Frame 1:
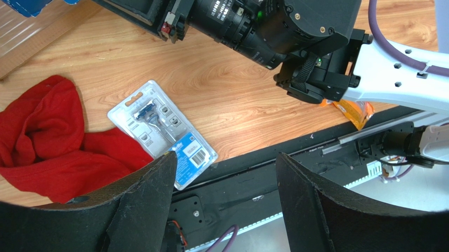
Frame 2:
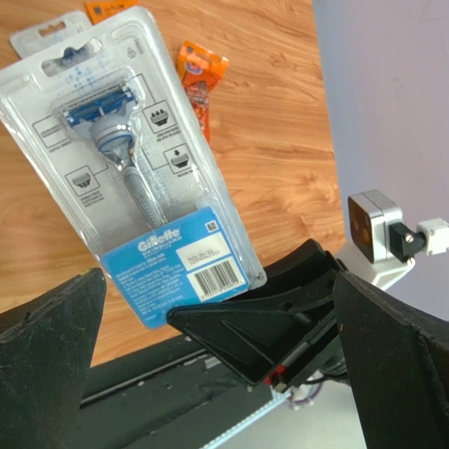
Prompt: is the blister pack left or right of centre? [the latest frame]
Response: left

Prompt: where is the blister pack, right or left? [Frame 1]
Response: left

